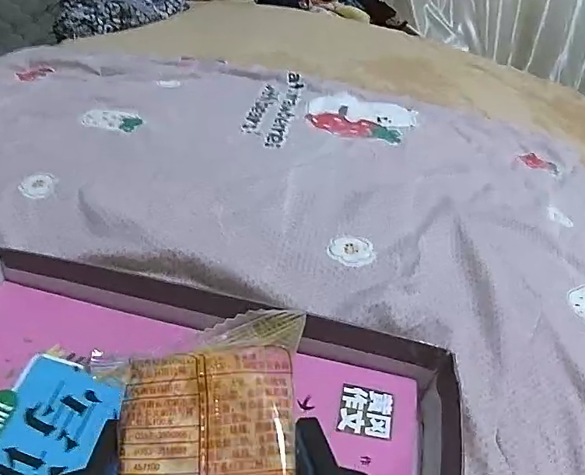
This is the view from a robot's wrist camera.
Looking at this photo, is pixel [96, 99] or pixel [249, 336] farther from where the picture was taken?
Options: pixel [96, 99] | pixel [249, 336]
pixel [96, 99]
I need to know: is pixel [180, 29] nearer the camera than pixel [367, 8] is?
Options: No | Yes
Yes
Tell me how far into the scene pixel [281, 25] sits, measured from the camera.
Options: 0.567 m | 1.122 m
1.122 m
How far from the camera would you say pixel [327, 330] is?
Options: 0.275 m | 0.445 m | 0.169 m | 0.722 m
0.275 m
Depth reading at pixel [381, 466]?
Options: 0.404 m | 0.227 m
0.227 m
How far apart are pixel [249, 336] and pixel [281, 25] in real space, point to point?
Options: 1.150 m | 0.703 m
1.150 m
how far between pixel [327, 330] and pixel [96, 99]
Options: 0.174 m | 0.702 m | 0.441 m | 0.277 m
0.441 m
